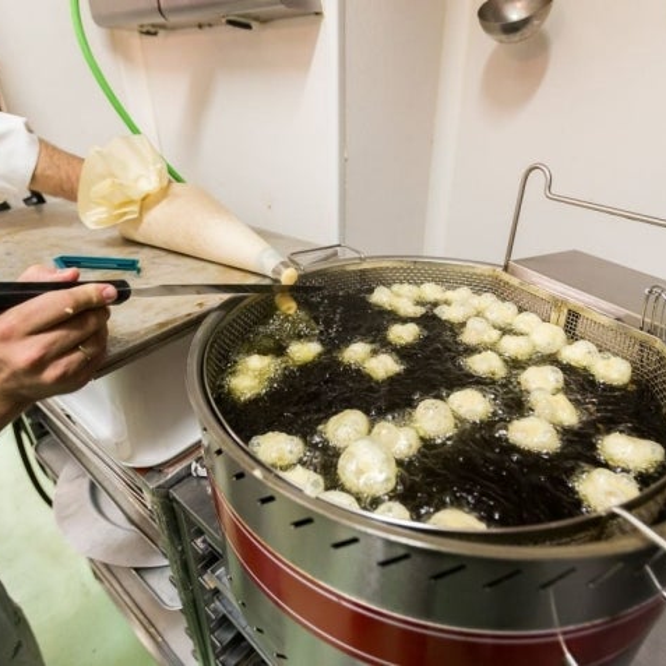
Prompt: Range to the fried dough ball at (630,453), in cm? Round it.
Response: 43

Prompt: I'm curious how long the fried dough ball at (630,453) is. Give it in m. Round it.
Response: 0.06

